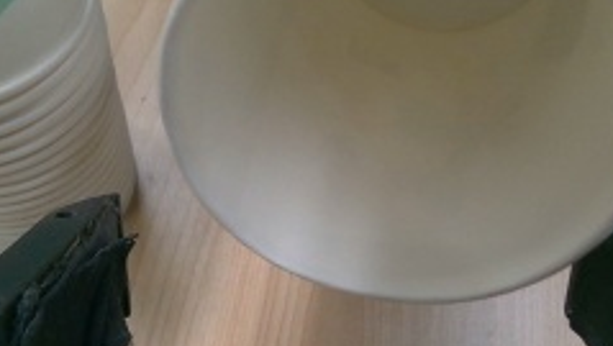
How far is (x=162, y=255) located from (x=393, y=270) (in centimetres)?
12.9

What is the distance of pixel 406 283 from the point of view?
0.10 meters

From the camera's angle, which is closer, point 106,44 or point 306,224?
point 306,224

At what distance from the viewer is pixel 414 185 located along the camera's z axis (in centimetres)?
11.2

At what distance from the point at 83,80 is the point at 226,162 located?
0.07 m

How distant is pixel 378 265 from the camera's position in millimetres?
101

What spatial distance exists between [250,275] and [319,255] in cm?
11.3

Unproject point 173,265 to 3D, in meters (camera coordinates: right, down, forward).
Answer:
(-0.050, 0.035, 0.206)

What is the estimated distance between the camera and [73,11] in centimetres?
13.1

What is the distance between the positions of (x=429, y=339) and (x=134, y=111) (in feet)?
0.50

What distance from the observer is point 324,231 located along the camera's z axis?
104mm

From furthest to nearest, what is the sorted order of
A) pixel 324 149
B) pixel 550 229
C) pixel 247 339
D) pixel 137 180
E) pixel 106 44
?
pixel 137 180 > pixel 247 339 > pixel 106 44 > pixel 324 149 > pixel 550 229

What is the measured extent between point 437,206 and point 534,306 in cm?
13.8

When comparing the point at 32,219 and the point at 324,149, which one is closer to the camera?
the point at 324,149

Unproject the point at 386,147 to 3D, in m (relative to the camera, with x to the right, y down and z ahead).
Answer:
(0.017, -0.005, 0.118)

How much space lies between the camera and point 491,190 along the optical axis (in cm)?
10.5

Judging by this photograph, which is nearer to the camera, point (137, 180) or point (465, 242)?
point (465, 242)

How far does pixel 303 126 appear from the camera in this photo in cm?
11.2

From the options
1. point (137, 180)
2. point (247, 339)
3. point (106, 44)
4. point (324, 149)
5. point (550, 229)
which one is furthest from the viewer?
point (137, 180)

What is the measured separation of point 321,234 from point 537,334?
0.494 feet

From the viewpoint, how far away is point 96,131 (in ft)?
0.53

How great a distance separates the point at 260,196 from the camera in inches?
3.99

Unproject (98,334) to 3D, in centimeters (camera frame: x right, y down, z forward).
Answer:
(-3.4, 2.6, 8.8)
